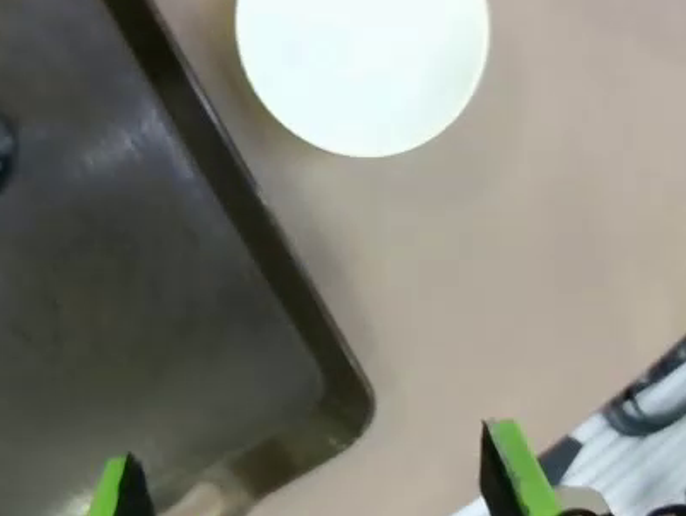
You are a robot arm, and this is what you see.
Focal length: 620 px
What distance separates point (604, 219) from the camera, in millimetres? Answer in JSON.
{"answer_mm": 365}
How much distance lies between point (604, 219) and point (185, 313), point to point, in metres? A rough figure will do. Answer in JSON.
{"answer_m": 0.26}
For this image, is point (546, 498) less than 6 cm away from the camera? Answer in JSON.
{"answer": false}
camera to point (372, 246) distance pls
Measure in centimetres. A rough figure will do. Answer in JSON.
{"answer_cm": 33}
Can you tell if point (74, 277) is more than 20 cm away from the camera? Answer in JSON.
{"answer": true}
